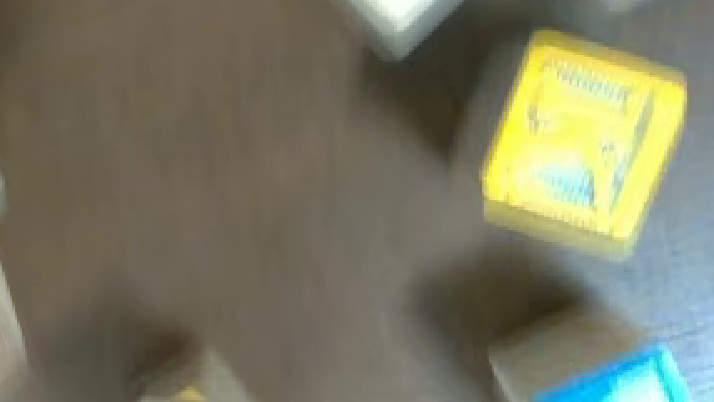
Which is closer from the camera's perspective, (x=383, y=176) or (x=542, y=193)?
(x=542, y=193)

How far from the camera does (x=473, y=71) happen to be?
19.0cm

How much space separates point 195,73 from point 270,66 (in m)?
0.02

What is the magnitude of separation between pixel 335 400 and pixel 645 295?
76 mm

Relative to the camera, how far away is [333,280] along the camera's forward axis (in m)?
0.20

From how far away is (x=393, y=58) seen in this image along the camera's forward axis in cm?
18.9

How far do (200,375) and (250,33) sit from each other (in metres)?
0.08

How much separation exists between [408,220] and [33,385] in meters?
0.10

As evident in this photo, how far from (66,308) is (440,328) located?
0.09 m

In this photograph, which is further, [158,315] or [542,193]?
[158,315]

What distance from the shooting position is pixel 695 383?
20.9 centimetres

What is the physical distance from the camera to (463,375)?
0.668ft

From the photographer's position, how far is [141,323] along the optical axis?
19.4 cm

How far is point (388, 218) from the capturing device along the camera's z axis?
195 millimetres

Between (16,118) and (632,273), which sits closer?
(16,118)

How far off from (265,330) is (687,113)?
4.23 inches

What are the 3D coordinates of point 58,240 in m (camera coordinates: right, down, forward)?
(-0.072, 0.010, 0.188)

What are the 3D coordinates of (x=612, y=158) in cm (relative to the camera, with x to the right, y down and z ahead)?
(4.7, -0.8, 16.5)

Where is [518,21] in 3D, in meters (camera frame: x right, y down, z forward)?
(0.034, -0.040, 0.189)

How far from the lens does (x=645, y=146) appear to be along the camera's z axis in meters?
0.17

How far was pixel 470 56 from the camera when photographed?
0.622ft
